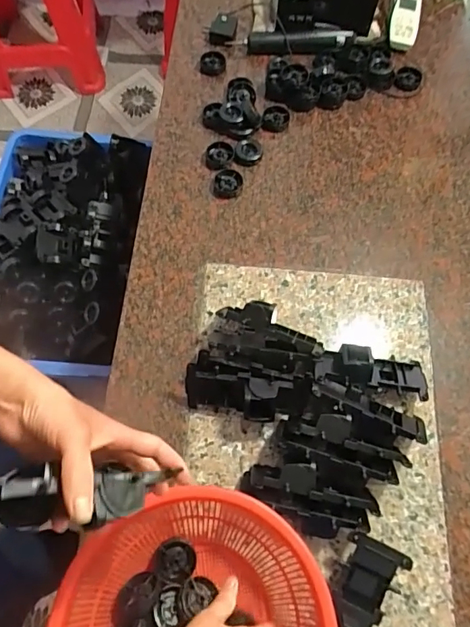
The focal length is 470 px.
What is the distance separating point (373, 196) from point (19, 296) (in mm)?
679

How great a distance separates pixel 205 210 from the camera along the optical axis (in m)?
0.76

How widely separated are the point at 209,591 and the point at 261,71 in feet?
2.80

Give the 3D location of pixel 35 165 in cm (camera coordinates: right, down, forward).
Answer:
(-47.3, -35.0, 112.3)

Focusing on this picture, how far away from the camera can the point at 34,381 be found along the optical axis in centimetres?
36.7

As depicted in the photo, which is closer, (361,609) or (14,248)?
(361,609)

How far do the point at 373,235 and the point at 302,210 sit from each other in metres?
0.12

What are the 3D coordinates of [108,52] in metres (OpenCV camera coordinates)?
(-0.519, -1.066, 1.941)

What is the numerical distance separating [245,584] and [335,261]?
46.0 cm

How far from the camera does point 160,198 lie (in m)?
0.77

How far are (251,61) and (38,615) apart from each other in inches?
50.09

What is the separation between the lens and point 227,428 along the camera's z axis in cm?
62.3

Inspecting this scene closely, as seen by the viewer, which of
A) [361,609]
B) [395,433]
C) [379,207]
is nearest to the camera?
[361,609]

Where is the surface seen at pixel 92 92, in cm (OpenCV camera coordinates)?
(-54.2, -83.6, 179.7)

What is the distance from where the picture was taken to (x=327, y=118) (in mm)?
865

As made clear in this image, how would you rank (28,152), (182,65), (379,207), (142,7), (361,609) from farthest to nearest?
(142,7) > (28,152) > (182,65) > (379,207) > (361,609)

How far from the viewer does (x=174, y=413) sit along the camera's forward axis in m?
0.63

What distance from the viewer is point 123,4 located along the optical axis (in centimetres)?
192.9

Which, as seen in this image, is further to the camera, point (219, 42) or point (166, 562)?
point (219, 42)

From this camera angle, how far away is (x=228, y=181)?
2.526ft

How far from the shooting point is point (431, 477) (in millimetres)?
609

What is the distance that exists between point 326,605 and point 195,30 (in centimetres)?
98.5

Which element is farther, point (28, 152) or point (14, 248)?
point (28, 152)
